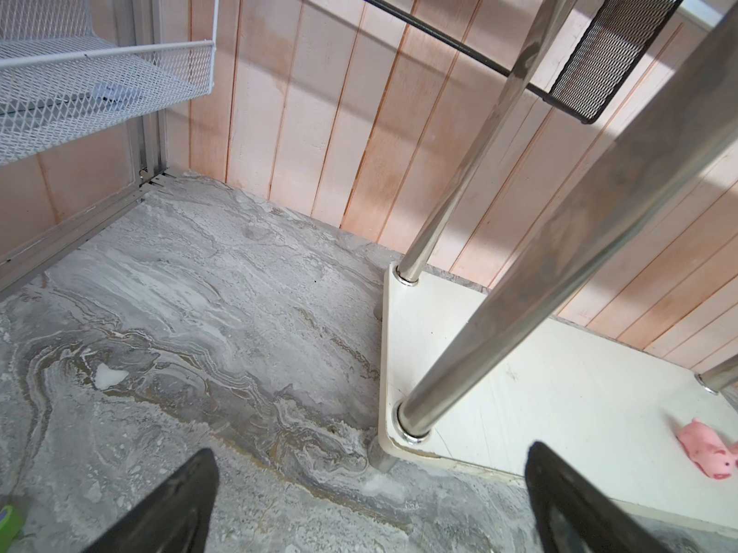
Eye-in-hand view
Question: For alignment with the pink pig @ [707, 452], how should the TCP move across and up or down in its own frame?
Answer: Shift 12.6 inches right and 7.0 inches down.

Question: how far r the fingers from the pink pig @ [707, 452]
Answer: The pink pig @ [707, 452] is 15.3 inches away.

